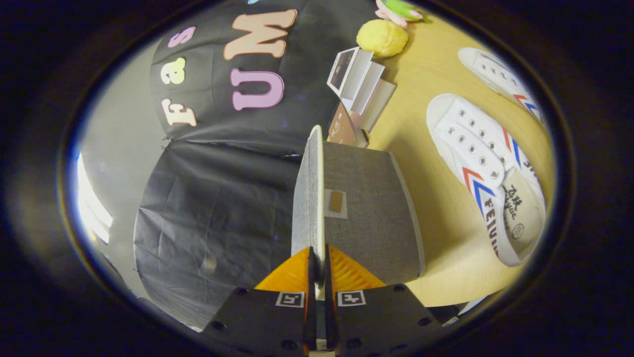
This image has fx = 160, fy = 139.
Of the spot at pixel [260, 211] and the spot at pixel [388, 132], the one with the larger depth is the spot at pixel [260, 211].
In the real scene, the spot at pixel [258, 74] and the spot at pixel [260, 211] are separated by 85.3 cm, point to point.
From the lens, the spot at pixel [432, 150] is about 21.3 cm away.
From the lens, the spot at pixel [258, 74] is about 59.3 cm away.
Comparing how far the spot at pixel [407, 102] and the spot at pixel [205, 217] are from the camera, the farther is the spot at pixel [205, 217].
